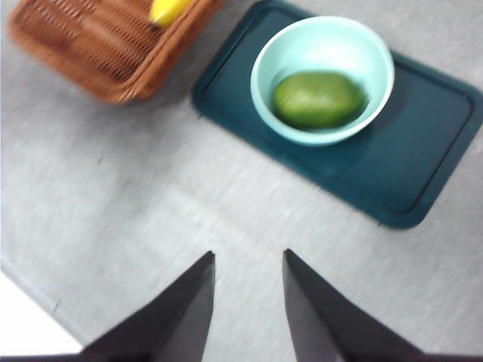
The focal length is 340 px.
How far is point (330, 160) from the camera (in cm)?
33.7
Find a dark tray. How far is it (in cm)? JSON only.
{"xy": [438, 142], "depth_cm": 32.4}
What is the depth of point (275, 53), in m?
0.33
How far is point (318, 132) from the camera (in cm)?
33.2
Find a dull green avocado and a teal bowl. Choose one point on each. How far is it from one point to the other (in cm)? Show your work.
Dull green avocado: pixel (317, 99), depth ≈ 30.2 cm
Teal bowl: pixel (376, 52), depth ≈ 30.0 cm
Gap in the image plane ≈ 6.6 cm
Depth gap = 30.2 − 30.0 = 0.2 cm
Total distance = √(gap in the image plane² + depth gap²) = √(6.6² + 0.2²) = 6.6 cm
